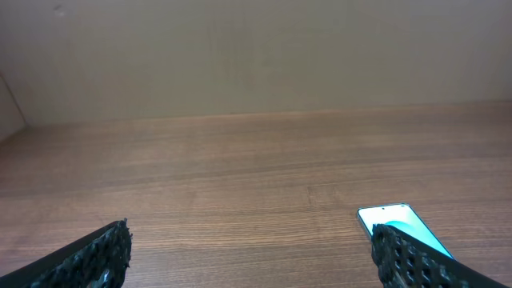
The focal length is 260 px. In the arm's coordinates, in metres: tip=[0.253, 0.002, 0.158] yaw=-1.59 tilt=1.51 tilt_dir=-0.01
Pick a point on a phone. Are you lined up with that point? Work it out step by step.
Phone: at (397, 215)
Where the gripper would land if lowered vertically: below the picture
Gap right in the picture ≈ 0.164 m
Gap up in the picture ≈ 0.167 m
Picture right, in the arm's axes = (cos(yaw), sin(yaw)) = (cos(-1.59), sin(-1.59)) = (-0.019, -1.000)
Picture up, in the arm's axes = (-sin(yaw), cos(yaw)) = (1.000, -0.019)
Move = gap right · picture right + gap up · picture up = 0.164 · (-0.019, -1.000) + 0.167 · (1.000, -0.019) = (0.164, -0.167) m
Target = tip + move = (0.253, 0.002) + (0.164, -0.167) = (0.417, -0.165) m
Distance to move = √(0.164² + (-0.167)²) = 0.234 m
Lined up (within 0.02 m)? 0.234 ≥ 0.02, so no
